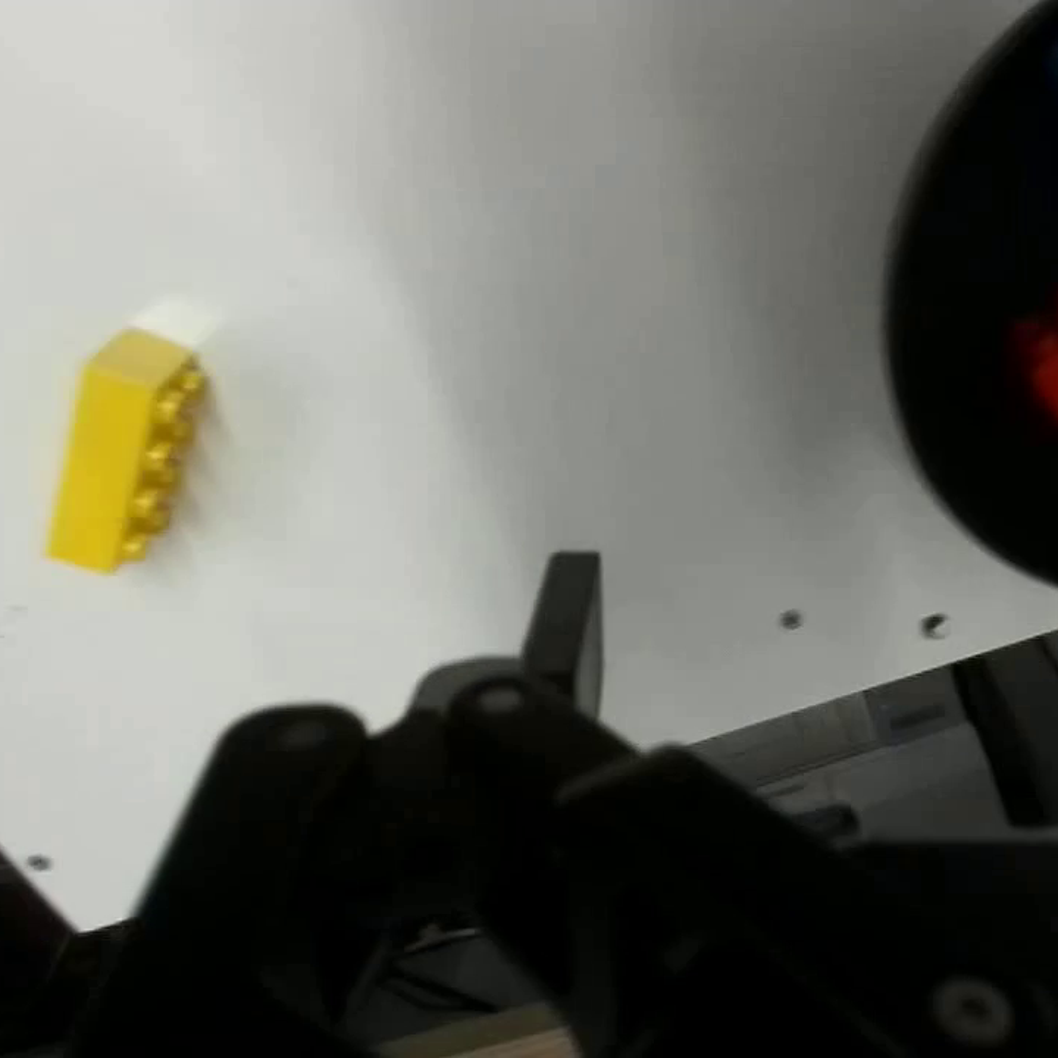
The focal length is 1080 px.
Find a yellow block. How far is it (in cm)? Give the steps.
Pixel: (140, 387)
Opposite edges: (92, 569), (156, 336)
Span in pixels = sqrt((156 - 92)^2 + (569 - 336)^2) = 242 px
True span ≈ 6.9 cm
Depth = focal length * true span / span in pixels = 1080 * 6.9 / 242 = 30.8 cm
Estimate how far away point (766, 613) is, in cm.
37.0
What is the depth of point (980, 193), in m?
0.28
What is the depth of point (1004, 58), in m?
0.23
